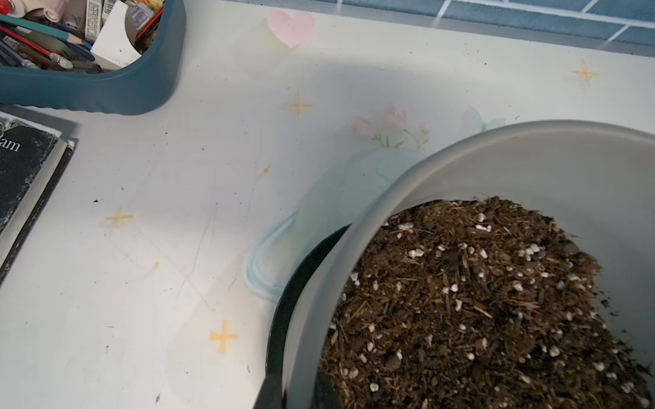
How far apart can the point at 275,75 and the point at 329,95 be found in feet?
0.20

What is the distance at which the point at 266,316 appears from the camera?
24.0cm

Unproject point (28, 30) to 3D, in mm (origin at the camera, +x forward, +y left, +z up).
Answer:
(236, 264, 144)

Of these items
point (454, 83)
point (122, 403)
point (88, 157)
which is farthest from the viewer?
point (454, 83)

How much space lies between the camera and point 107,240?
23.5cm

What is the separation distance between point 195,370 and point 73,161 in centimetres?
20.8

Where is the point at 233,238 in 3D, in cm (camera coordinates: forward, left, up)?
(25.4, 8.5, -2.9)

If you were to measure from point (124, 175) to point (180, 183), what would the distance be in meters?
0.05

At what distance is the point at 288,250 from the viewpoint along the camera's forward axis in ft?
0.85

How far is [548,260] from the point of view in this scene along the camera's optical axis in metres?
0.18

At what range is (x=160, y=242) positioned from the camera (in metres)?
0.24

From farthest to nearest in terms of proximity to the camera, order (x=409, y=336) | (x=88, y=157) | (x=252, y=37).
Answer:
(x=252, y=37) > (x=88, y=157) > (x=409, y=336)

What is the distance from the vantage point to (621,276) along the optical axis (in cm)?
17.0

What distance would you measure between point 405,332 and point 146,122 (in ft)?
0.91

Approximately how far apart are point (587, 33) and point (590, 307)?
0.37 meters

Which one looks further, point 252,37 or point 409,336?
point 252,37

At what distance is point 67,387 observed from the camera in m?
0.20

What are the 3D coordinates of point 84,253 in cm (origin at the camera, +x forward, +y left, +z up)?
(22.9, 20.8, -3.9)

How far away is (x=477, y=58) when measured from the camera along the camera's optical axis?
1.181 feet

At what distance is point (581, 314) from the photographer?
17.6 centimetres

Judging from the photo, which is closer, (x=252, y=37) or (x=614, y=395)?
(x=614, y=395)

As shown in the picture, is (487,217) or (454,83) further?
(454,83)

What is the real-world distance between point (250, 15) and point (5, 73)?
0.22 meters
